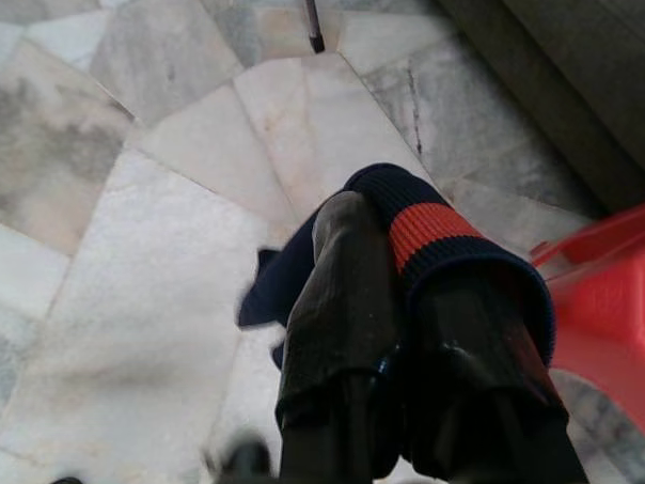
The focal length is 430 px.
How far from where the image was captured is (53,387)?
674 millimetres

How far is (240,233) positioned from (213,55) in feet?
1.33

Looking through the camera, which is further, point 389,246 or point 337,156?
point 337,156

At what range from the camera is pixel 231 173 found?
803 mm

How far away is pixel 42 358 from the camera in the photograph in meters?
0.69

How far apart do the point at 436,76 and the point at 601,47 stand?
0.38m

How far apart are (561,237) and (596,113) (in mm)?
254

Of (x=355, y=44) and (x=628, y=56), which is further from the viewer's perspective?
(x=355, y=44)

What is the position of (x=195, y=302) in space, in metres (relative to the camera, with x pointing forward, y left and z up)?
(0.720, 0.209, -0.101)

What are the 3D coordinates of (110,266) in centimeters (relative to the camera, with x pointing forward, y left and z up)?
(73.9, 36.3, -4.2)

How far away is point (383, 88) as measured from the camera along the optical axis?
2.863 ft

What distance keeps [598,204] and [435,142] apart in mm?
324

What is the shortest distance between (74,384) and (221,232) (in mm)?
330

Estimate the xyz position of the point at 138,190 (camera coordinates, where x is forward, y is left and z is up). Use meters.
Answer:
(0.787, 0.337, 0.094)

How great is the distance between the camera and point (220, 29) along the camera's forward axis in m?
0.92

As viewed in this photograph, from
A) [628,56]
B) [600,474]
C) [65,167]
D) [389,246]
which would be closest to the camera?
[389,246]

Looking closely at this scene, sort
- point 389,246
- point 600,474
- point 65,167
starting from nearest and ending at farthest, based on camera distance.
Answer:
point 389,246 → point 600,474 → point 65,167

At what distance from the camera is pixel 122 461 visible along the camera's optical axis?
0.64m

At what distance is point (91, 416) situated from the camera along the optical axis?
2.171 feet

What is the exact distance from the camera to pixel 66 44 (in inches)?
35.37

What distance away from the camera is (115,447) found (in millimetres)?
648

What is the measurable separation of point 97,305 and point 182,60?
51.8 cm

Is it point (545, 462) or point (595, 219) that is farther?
point (595, 219)
